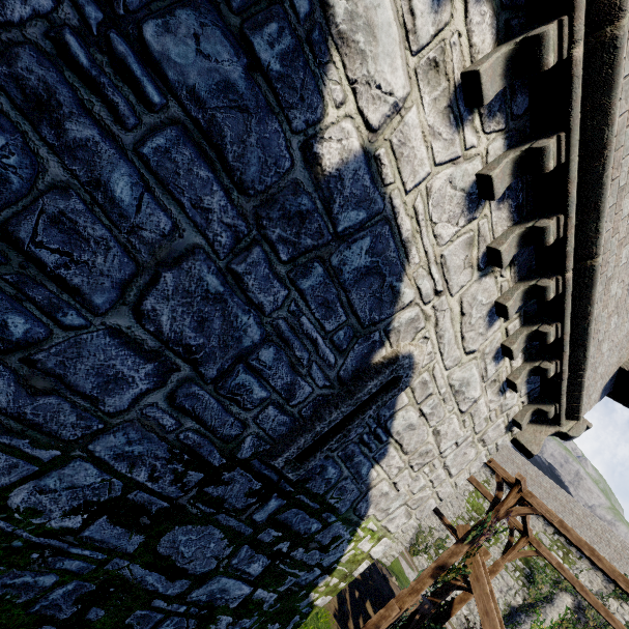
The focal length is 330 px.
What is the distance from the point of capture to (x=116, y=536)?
3.63 m

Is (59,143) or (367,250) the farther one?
(367,250)

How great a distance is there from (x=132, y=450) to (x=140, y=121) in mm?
2892

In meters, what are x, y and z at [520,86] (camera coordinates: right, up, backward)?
(2.12, 2.35, -3.43)

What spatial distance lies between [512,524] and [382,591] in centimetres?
684

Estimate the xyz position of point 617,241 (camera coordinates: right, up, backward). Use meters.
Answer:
(4.25, 1.02, -4.70)

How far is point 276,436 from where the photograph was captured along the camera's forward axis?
4.07m

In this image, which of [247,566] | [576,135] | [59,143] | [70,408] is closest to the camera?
[59,143]

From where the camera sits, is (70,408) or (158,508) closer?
(70,408)

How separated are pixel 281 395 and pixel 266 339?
0.80 meters

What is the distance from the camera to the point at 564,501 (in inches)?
1263

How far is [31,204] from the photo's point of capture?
212 cm

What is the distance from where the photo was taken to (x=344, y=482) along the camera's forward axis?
5.20 metres

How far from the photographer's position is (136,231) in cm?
245

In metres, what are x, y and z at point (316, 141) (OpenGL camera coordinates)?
(0.02, 1.44, -2.75)

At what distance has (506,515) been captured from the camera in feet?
36.7

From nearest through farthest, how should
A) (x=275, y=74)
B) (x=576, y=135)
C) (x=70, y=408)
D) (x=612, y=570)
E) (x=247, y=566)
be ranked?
(x=275, y=74) → (x=70, y=408) → (x=576, y=135) → (x=247, y=566) → (x=612, y=570)

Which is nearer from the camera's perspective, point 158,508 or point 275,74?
point 275,74

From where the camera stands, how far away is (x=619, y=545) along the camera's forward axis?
2858cm

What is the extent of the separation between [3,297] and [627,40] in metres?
5.70

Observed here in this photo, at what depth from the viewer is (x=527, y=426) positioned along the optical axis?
24.6ft

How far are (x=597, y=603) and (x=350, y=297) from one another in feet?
58.8

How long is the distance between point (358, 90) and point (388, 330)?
2.53 metres
